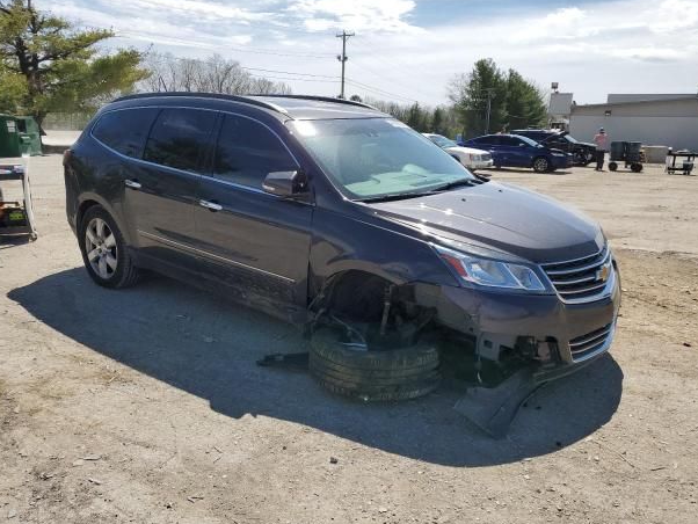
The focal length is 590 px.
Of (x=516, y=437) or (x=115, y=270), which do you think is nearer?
(x=516, y=437)

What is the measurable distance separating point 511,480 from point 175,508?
5.50ft

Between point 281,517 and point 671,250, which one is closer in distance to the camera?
point 281,517

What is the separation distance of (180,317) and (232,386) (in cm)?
145

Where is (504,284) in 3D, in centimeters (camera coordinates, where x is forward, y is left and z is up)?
(339, -89, -13)

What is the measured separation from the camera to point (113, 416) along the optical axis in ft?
11.7

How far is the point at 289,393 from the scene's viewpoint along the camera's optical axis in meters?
3.88

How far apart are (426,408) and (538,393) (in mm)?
811

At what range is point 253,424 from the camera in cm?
350

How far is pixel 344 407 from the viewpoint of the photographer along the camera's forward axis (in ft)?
12.2

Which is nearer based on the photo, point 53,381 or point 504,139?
point 53,381

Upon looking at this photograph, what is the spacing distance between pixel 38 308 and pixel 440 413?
3.82 metres

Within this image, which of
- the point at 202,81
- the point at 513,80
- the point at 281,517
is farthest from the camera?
the point at 513,80

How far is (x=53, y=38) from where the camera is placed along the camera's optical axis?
99.2 feet

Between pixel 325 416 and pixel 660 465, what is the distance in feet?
6.15

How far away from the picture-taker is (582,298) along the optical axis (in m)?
3.62

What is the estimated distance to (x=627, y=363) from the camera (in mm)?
4447

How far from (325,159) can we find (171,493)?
238 centimetres

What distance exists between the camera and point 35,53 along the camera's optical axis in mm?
30401

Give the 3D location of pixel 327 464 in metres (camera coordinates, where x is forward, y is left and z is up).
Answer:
(3.13, 0.11, -1.08)

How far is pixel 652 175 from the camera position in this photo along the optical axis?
25.1 meters

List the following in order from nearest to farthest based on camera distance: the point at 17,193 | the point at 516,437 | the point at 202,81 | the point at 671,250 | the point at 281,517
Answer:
the point at 281,517 → the point at 516,437 → the point at 671,250 → the point at 17,193 → the point at 202,81

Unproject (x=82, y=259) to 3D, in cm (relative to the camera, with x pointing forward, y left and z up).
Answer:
(653, 296, 3)
